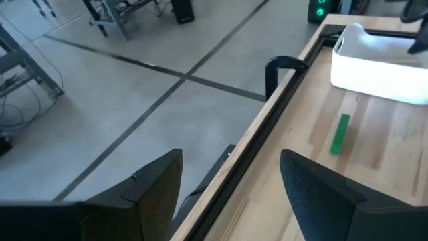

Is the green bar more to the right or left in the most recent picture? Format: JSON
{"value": "right"}
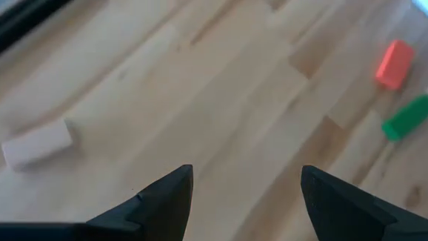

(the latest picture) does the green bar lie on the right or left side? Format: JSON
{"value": "right"}
